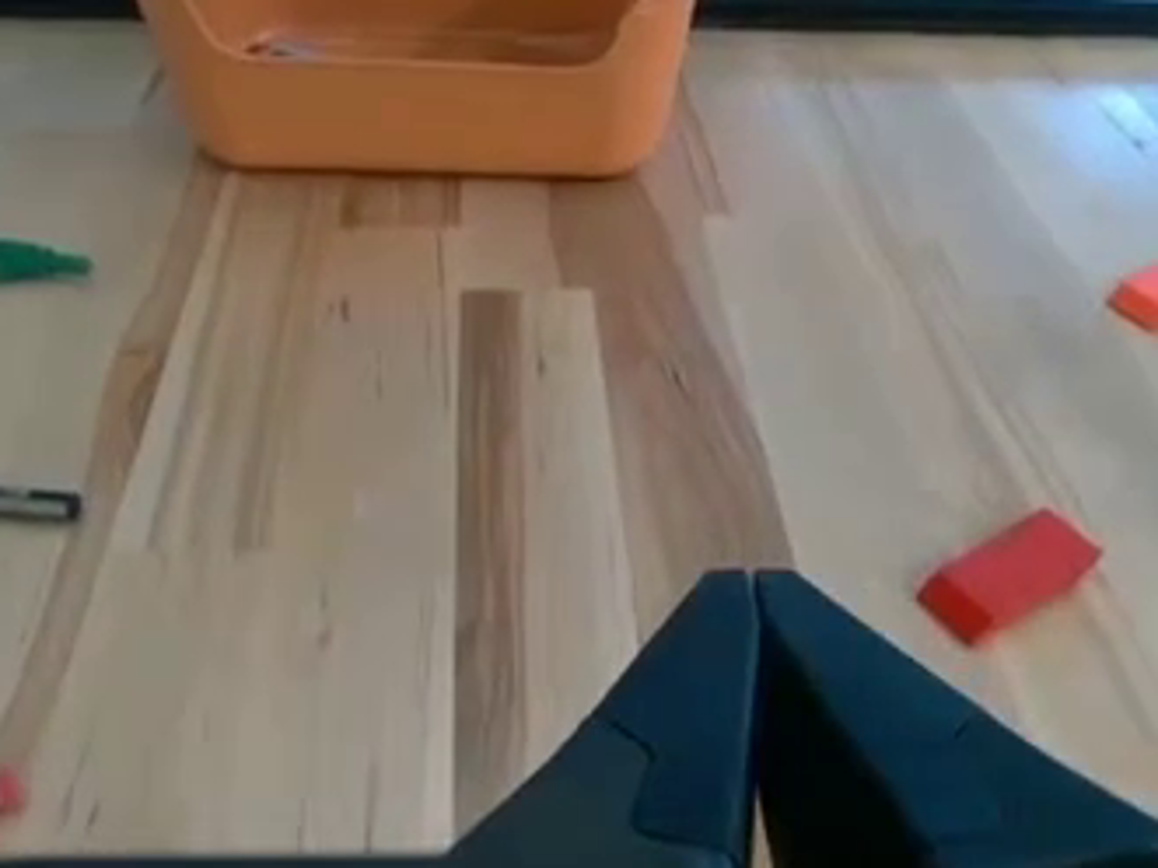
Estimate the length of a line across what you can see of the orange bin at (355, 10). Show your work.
Actual span ≈ 18.4 cm
Edge pixels: (143, 4), (692, 22)
Apparent span = √((692 - 143)² + (22 - 4)²) = 549 px
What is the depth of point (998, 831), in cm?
6.0
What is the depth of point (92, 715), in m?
0.250
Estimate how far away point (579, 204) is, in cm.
42.8
